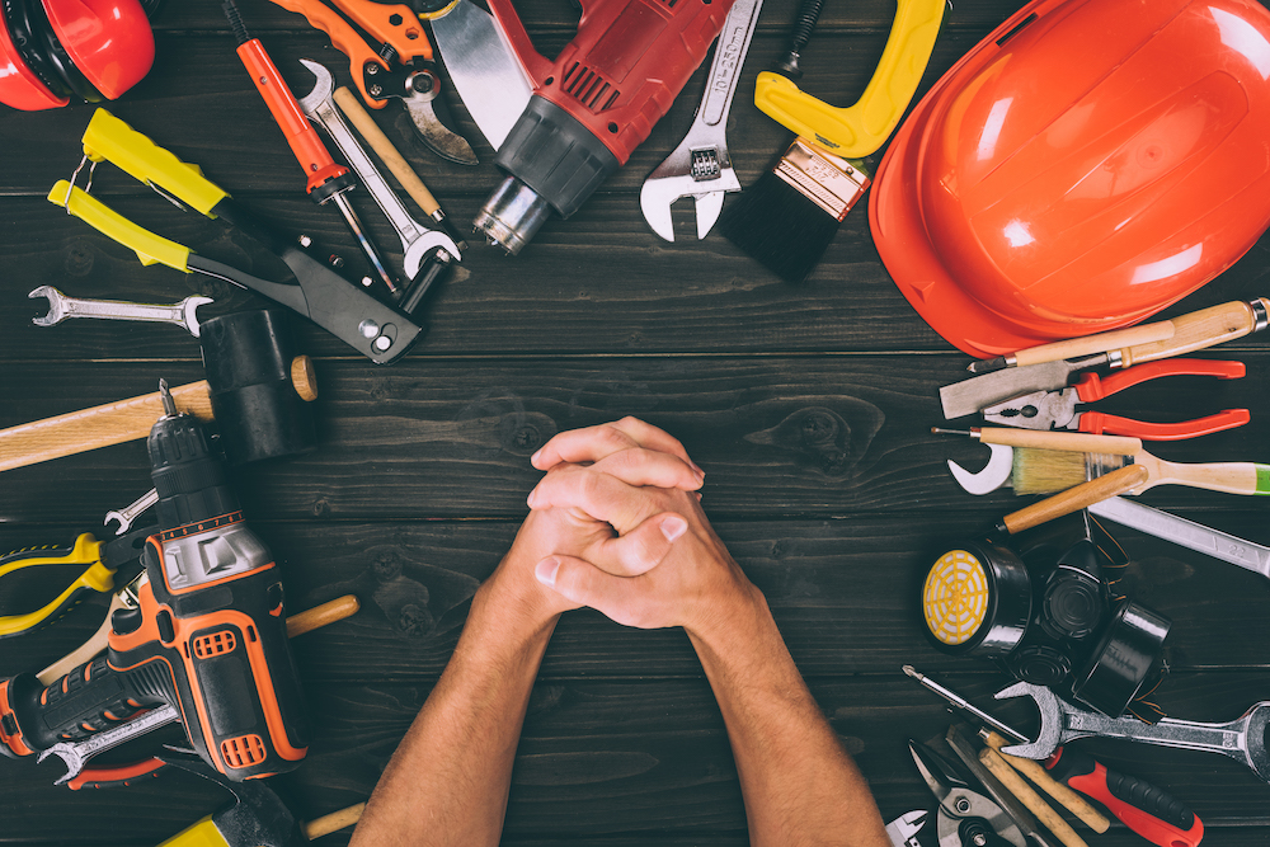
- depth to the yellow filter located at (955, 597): 48 cm.
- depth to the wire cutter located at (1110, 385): 50 cm.
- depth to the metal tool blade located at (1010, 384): 50 cm.
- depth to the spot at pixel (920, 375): 52 cm.
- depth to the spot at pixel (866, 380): 52 cm.
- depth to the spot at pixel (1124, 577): 52 cm.
